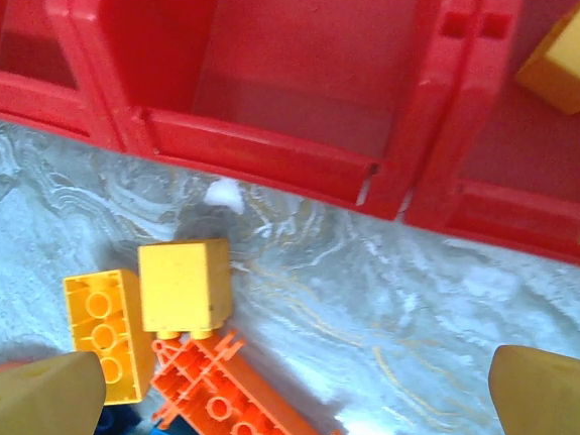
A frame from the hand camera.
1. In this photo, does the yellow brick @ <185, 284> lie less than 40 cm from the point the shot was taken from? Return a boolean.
true
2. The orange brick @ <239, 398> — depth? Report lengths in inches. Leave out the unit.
7.1
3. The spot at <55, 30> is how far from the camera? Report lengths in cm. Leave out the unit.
13.3
